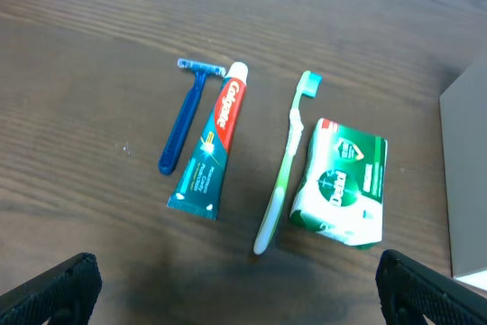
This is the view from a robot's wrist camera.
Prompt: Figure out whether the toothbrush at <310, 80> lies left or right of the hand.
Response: Right.

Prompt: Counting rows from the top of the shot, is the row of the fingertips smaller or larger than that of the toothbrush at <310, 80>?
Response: Larger.

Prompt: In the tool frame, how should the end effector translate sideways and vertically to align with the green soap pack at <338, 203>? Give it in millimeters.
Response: 70 millimeters right, 34 millimeters down.

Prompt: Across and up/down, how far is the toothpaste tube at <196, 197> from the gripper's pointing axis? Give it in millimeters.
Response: 24 millimeters left, 38 millimeters down.

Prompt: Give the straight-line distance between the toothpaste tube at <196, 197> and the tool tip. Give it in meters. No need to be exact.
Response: Around 0.11 meters.

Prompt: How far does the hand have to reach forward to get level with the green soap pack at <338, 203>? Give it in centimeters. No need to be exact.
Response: Around 9 centimeters.

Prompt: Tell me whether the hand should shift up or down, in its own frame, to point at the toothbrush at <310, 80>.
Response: Up.

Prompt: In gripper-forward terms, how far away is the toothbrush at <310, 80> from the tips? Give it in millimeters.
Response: Around 215 millimeters.

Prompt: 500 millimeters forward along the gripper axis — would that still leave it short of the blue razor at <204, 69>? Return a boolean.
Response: False

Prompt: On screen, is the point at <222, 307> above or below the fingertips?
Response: Below.

